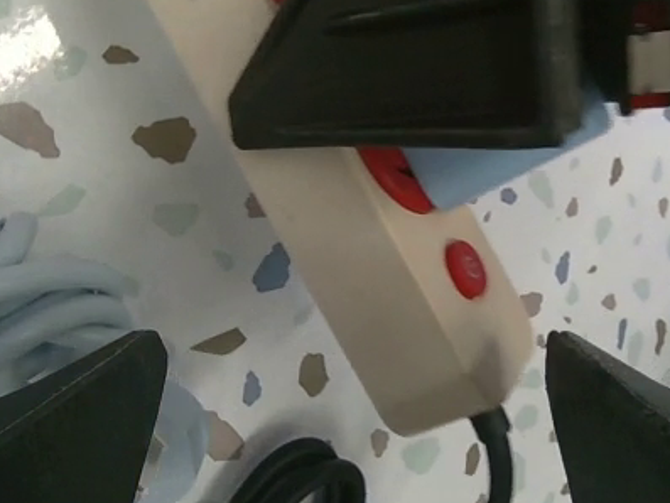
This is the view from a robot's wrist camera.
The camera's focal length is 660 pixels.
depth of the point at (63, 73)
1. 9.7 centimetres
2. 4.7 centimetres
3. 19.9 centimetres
3. 19.9 centimetres
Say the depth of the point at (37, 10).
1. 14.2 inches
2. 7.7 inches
2. 7.7 inches
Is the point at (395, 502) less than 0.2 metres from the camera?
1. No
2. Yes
1. No
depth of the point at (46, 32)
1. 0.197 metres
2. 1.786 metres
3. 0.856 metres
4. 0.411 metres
1. 0.197 metres
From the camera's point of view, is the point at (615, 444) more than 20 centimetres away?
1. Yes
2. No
2. No
